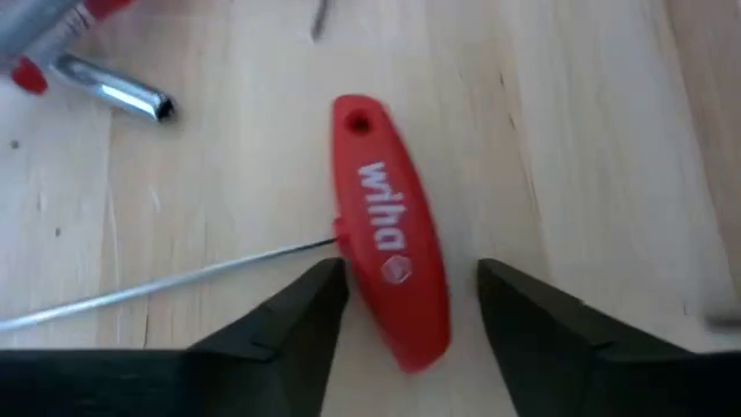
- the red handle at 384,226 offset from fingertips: 0.3 in to the left, then 0.9 in up, then 0.8 in back
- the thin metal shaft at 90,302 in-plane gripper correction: 3.3 in to the left, then 0.0 in down
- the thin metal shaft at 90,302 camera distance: 3.8 in
